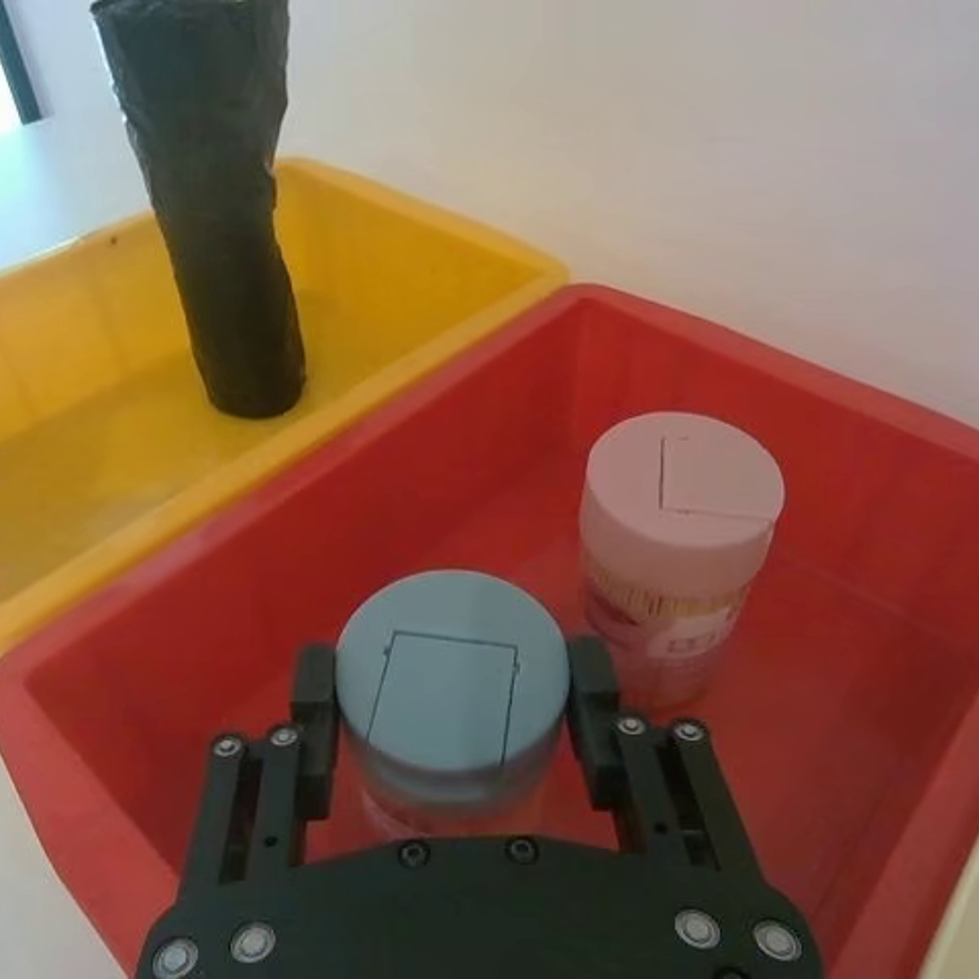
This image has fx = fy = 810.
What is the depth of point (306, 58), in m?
0.443
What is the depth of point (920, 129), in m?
0.259
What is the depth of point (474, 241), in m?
0.327
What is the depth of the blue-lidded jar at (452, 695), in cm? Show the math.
Actual span ≈ 4.8 cm
Opposite edges: (452, 570), (452, 808)
Span in pixels = 808 - 570 = 238 px
Distance from the camera = focal length × actual span / span in pixels = 810 × 4.8 / 238 = 16.3 cm
